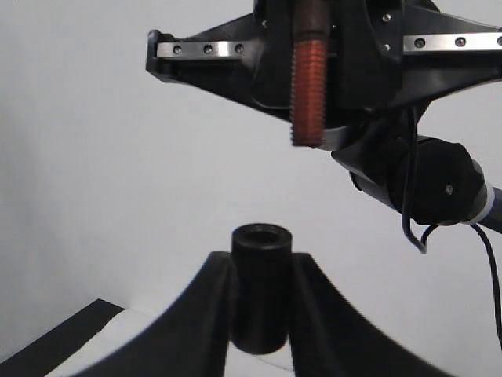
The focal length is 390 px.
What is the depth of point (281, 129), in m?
0.68
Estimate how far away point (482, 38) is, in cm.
15.1
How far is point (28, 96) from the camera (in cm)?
78.0
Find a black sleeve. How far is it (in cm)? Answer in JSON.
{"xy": [263, 294], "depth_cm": 10.3}
